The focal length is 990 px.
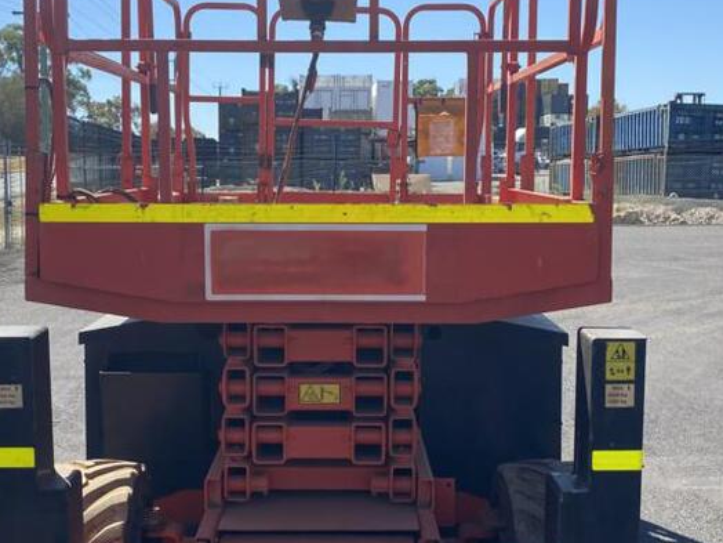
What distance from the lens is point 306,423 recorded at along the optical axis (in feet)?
12.8

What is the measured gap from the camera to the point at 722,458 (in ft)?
23.6

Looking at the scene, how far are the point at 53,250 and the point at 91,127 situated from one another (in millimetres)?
4211

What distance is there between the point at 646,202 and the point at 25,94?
33.0 m

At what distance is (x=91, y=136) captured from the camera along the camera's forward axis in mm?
7593

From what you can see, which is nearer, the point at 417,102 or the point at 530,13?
the point at 530,13

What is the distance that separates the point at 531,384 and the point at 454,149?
1.47m

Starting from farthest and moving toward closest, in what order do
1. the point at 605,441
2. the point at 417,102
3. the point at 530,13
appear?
the point at 417,102 → the point at 530,13 → the point at 605,441

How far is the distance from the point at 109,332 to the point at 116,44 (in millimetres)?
1384

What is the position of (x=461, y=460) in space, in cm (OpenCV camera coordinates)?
(47, 89, 469)

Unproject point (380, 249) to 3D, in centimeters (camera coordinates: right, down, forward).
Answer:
(6, -8, 345)

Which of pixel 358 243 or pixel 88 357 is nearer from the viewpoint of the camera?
pixel 358 243

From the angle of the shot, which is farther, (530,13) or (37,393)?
(530,13)

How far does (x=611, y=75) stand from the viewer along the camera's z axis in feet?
11.2

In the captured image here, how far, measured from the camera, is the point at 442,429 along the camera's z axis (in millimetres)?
4652

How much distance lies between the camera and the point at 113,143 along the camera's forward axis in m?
8.11

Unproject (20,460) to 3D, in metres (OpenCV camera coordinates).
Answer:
(-1.16, 0.64, 3.35)

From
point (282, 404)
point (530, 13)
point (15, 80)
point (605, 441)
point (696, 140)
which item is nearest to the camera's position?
point (605, 441)

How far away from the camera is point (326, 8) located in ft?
14.1

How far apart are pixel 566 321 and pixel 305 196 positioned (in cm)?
740

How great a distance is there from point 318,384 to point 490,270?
850mm

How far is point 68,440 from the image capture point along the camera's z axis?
7.41m

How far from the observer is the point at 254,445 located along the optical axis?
3895mm
